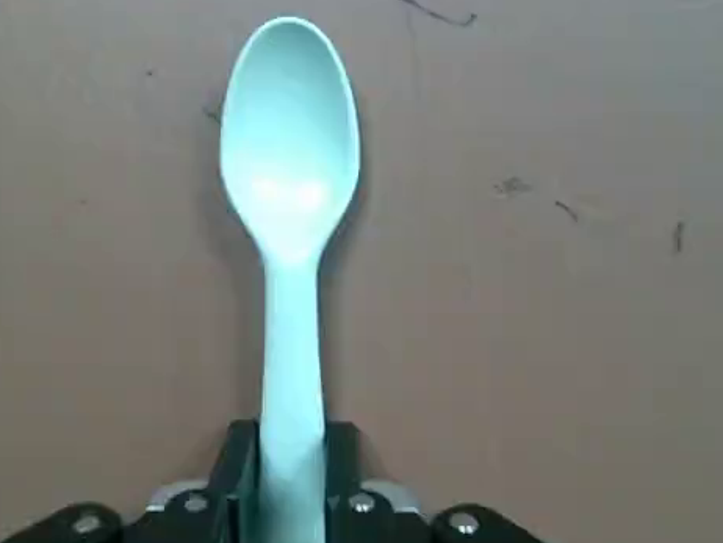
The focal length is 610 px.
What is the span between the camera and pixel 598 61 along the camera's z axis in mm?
144

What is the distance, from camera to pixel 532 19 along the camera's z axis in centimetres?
14.3

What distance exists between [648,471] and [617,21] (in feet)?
0.36

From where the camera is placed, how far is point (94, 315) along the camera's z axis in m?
0.15

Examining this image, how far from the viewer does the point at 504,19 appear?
0.469 feet

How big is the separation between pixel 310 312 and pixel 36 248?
0.240ft

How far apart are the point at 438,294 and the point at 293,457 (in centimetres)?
5.2

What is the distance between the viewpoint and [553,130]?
0.15m

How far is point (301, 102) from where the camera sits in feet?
0.47

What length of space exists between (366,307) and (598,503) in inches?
2.99

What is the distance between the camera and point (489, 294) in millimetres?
151

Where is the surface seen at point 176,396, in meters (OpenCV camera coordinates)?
(-0.048, 0.032, 0.154)

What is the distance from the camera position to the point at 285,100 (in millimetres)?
143

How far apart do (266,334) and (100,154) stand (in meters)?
0.06

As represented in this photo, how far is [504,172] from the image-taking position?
0.15 m

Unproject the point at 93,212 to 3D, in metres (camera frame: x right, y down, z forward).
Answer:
(-0.068, -0.015, 0.149)

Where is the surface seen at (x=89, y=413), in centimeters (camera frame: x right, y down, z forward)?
(-7.1, 3.7, 15.5)

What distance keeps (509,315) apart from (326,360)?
47 mm
